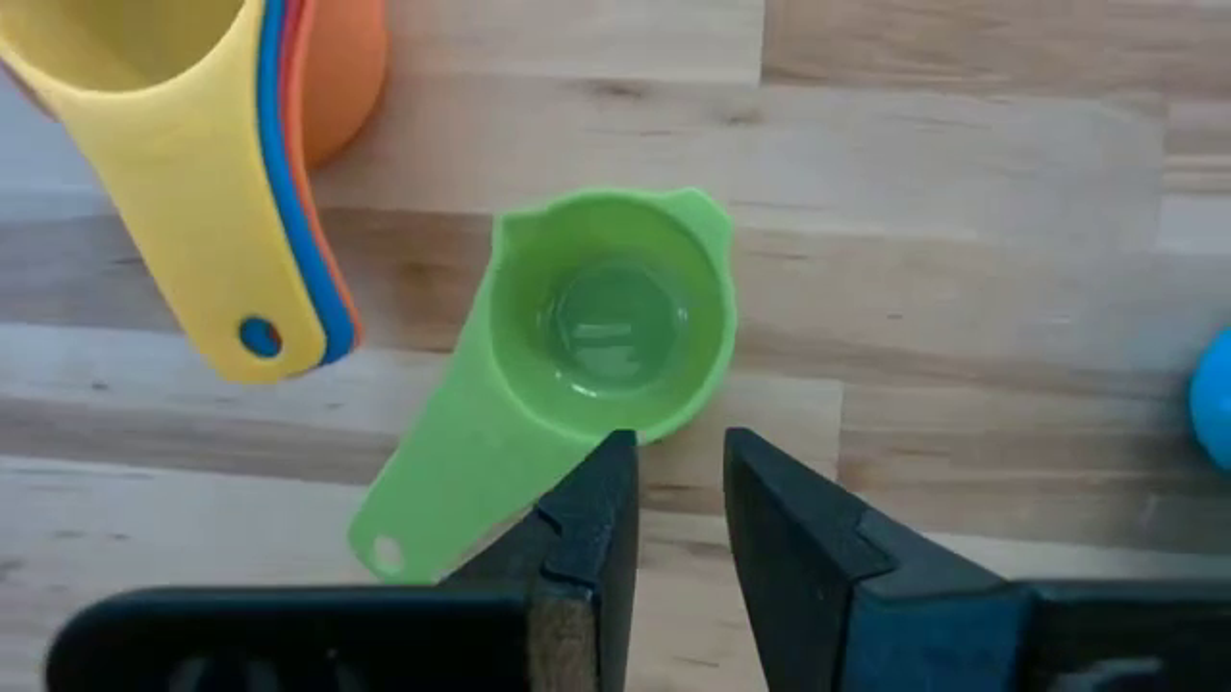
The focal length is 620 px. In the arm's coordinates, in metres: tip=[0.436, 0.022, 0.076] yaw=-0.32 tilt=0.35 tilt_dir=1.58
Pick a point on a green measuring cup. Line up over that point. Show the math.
Green measuring cup: pixel (597, 343)
Where the gripper would land: (691, 417)
Error right in the picture ≈ -0.028 m
Error up in the picture ≈ 0.018 m
Picture right, in the arm's axes = (cos(yaw), sin(yaw)) = (cos(-0.32), sin(-0.32)) = (0.949, -0.315)
Picture up, in the arm's axes = (-sin(yaw), cos(yaw)) = (0.315, 0.949)
Move = error right × picture right + error up × picture up = -0.028 × (0.949, -0.315) + 0.018 × (0.315, 0.949) = (-0.021, 0.026) m
Target = tip + move = (0.436, 0.022) + (-0.021, 0.026) = (0.415, 0.048) m
Distance to move = √((-0.021)² + 0.026²) = 0.033 m
Already lined up (within 0.02 m)? 0.033 ≥ 0.02, so no
